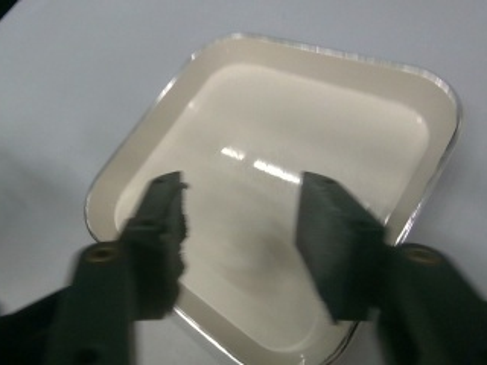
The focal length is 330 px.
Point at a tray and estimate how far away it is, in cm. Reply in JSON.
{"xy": [343, 114], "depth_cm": 17.4}
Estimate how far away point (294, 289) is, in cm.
14.5
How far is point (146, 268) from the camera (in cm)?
7.7
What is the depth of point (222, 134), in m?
0.198
